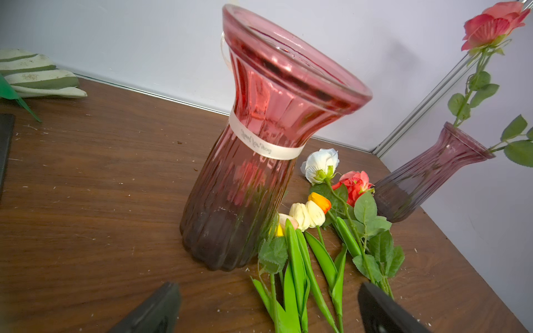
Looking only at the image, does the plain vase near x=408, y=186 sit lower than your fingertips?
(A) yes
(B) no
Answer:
(B)
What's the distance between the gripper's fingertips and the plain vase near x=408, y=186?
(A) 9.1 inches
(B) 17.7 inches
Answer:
(B)
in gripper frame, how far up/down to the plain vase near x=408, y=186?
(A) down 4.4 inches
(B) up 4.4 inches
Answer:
(A)
